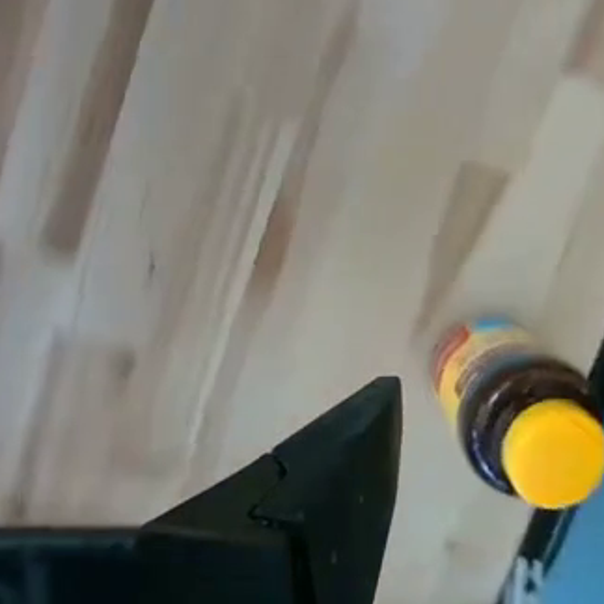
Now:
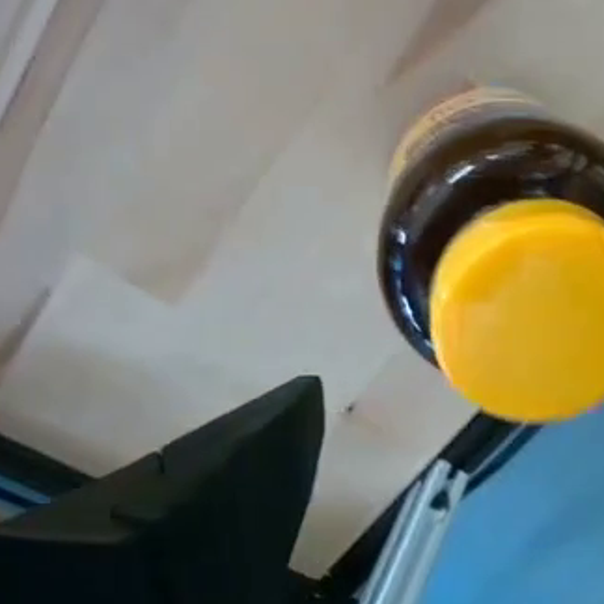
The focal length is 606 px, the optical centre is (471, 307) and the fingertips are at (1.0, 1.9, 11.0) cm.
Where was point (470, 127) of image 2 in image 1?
[490, 374]
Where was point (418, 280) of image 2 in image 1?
[491, 455]
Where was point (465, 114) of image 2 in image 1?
[480, 362]
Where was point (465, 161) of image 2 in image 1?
[494, 390]
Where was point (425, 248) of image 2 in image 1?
[490, 438]
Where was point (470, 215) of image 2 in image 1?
[506, 416]
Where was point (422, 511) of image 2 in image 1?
[520, 598]
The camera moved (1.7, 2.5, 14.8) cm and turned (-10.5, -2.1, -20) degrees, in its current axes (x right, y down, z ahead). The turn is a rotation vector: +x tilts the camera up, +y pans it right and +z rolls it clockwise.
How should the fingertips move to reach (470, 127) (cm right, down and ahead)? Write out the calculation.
Same point in image 1: (490, 374)
Lens distortion: small
With the camera's turn undone = (490, 374) rotated by (10.5, 2.1, 20) degrees = (507, 271)
Disparity in y = 271 - 127 = 144 px
Pixels from centre = 271 - 307 = -36 px
Depth = (focal length * move down - pixels from centre * move ahead) / disparity = (606 * 2.5 - (-36) * 14.8) / 144 = (1515 - (-532.8)) / 144 = 2047.8 / 144 = 14.2 cm
Right of the camera = (x - centre x) * depth / focal length = (470 - 471) * 14.2 / 606 = 0.0 cm
Down from the camera = (y - centre y) * depth / focal length = (127 - 307) * 14.2 / 606 = -4.2 cm
From the fingertips = (right, down, depth) - fingertips = (0.0, -4.2, 14.2) - (1.0, 1.9, 11.0) = (-1.0, -6.1, 3.2) cm
Is that point where the fingertips would close? no
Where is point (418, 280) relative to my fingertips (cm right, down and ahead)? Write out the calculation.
Same point in image 1: (491, 455)
Lens distortion: small
With the camera's turn undone = (491, 455) rotated by (10.5, 2.1, 20) degrees = (480, 345)
Disparity in y = 345 - 280 = 65 px
Pixels from centre = 345 - 307 = 38 px
Depth = (focal length * move down - pixels from centre * move ahead) / disparity = (606 * 2.5 - 38 * 14.8) / 65 = (1515 - 562.4) / 65 = 952.6 / 65 = 14.7 cm
Right of the camera = (x - centre x) * depth / focal length = (418 - 471) * 14.7 / 606 = -1.3 cm
Down from the camera = (y - centre y) * depth / focal length = (280 - 307) * 14.7 / 606 = -0.7 cm
From the fingertips = (right, down, depth) - fingertips = (-1.3, -0.7, 14.7) - (1.0, 1.9, 11.0) = (-2.3, -2.6, 3.7) cm
Is that point where the fingertips would close? no
